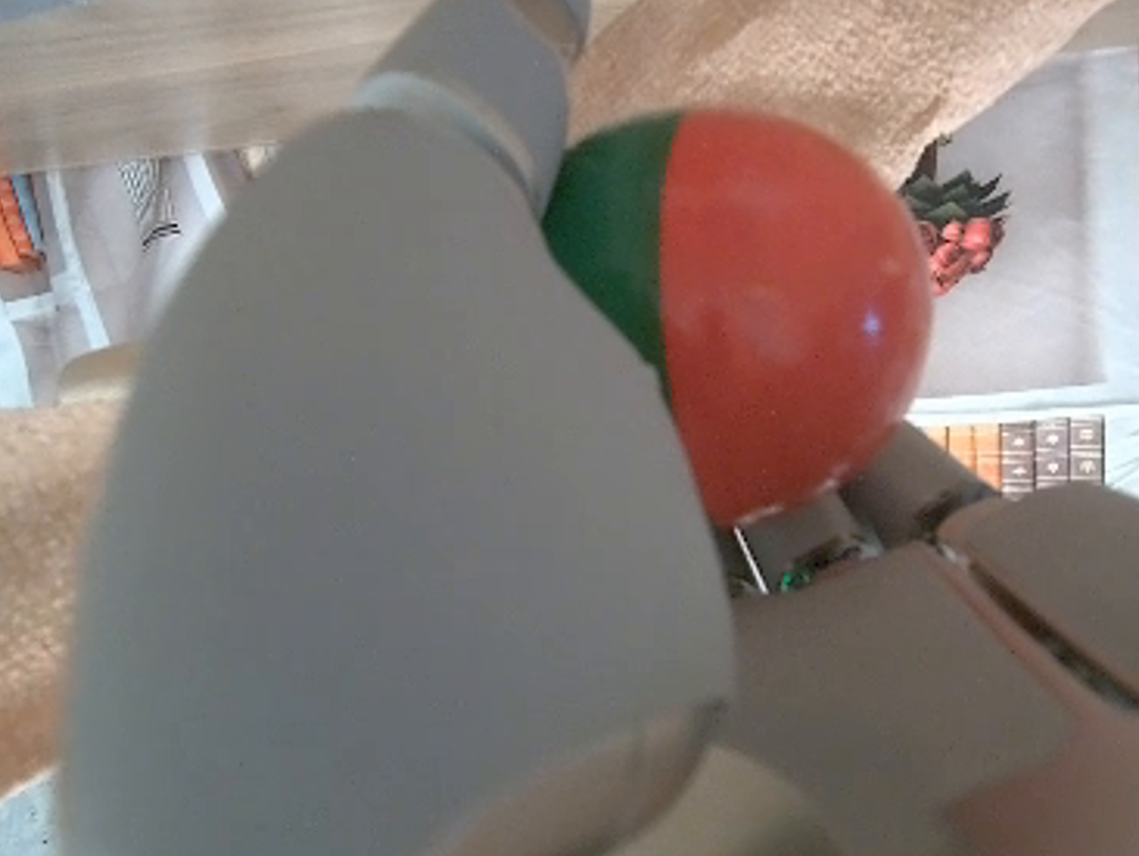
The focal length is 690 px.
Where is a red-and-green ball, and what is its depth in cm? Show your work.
Position in the image: (729, 228)
Edges: (660, 117), (866, 461)
Apparent size = √((866 − 660)² + (461 − 117)²) = 401 px
Actual size ≈ 5.3 cm
Distance = focal length × actual size / apparent size = 690 × 5.3 / 401 = 9.1 cm
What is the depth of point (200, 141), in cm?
55.1
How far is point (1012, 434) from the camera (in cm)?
43.0
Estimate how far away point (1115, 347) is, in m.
0.405
